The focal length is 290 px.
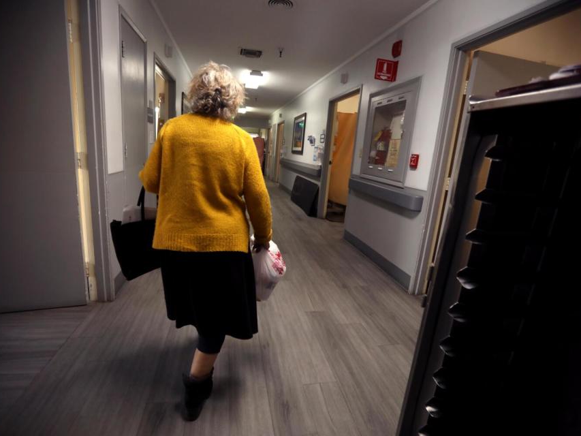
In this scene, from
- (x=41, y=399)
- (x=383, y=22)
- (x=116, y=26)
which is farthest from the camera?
(x=383, y=22)

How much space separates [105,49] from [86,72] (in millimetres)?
241

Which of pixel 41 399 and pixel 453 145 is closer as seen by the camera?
pixel 41 399

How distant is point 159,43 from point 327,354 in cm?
388

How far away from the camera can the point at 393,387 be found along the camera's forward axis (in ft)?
5.46

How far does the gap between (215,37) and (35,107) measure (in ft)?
9.78

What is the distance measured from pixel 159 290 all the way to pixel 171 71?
330 cm

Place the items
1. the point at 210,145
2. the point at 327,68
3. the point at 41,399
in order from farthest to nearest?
the point at 327,68
the point at 41,399
the point at 210,145

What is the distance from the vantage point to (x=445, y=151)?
261cm

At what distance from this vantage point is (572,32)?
2661 mm

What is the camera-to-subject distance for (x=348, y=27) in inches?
134

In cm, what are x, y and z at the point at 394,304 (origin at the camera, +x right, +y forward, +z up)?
(92, 263, -76)

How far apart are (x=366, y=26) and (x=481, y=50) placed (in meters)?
1.51

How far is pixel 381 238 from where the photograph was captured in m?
3.48

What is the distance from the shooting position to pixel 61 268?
2.04 m

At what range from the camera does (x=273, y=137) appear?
12138 millimetres

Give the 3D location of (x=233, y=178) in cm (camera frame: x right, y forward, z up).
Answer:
(-22, 114, 15)

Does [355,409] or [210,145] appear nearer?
[210,145]

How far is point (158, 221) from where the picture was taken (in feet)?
3.93

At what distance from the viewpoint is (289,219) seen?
5.52m

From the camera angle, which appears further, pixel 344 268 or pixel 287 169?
pixel 287 169

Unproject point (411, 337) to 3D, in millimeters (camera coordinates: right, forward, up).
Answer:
(880, 2164, -872)

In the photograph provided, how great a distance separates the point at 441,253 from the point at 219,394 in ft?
4.47
